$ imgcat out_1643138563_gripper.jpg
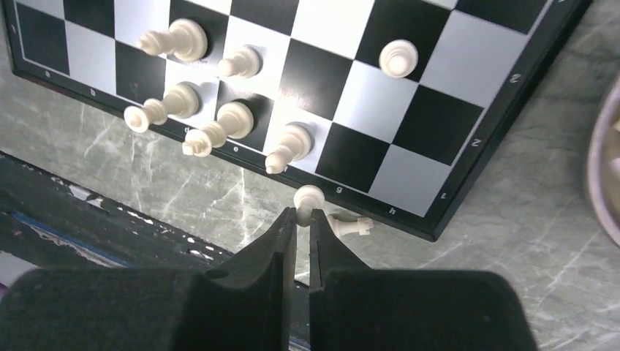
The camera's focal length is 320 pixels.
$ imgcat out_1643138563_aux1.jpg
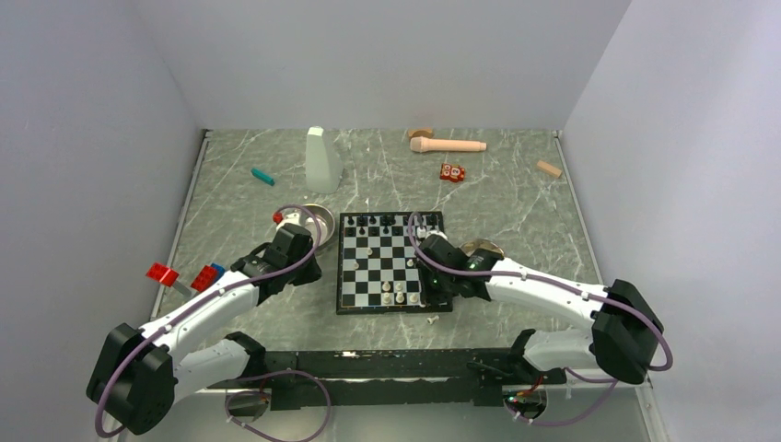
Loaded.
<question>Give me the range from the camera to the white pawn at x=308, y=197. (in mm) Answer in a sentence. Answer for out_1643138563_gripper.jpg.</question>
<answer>It's roughly 153 mm from the lens.</answer>
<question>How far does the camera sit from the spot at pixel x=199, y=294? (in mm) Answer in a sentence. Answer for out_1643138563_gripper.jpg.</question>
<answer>I'd estimate 35 mm.</answer>
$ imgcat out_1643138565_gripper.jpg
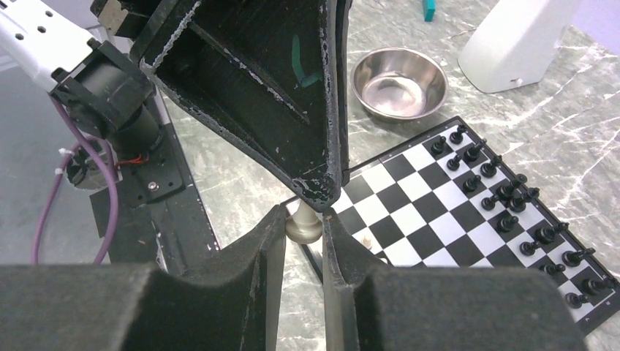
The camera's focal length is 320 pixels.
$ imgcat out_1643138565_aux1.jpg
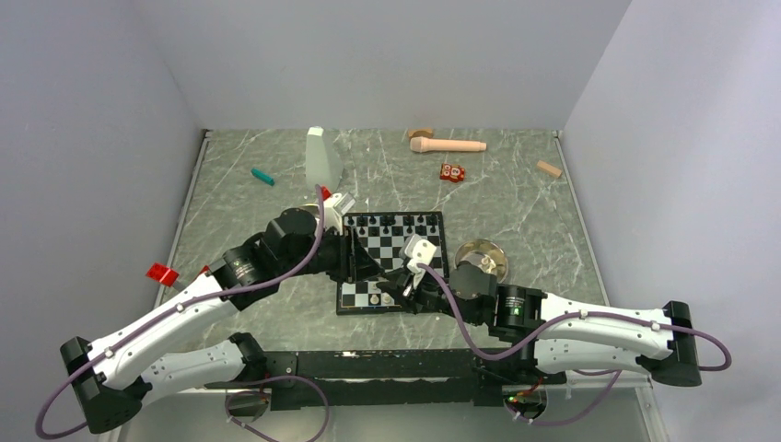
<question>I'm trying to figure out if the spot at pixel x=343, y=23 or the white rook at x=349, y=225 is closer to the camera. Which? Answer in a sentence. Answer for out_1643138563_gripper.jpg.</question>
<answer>The spot at pixel x=343, y=23 is closer.</answer>
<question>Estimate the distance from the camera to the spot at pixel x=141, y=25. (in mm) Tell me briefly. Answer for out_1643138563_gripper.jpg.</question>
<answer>163 mm.</answer>
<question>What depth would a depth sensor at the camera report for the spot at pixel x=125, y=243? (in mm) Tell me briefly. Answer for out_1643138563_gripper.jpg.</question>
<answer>270 mm.</answer>
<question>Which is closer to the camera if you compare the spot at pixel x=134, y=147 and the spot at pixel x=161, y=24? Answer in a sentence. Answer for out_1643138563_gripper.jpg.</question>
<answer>The nearer one is the spot at pixel x=161, y=24.</answer>
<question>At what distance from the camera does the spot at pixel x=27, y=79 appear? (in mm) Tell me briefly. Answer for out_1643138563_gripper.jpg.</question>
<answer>198 mm, roughly.</answer>
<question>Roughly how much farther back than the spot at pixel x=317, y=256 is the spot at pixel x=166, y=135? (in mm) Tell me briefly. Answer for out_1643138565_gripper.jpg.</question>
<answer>92 mm farther.</answer>
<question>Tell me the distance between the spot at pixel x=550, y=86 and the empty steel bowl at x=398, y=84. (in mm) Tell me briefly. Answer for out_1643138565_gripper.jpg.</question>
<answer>~243 mm</answer>
